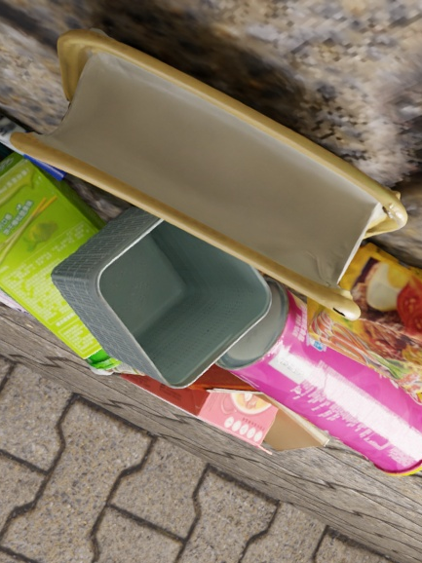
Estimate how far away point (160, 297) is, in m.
0.525
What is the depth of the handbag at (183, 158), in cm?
42.9
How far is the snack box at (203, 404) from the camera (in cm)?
85.7
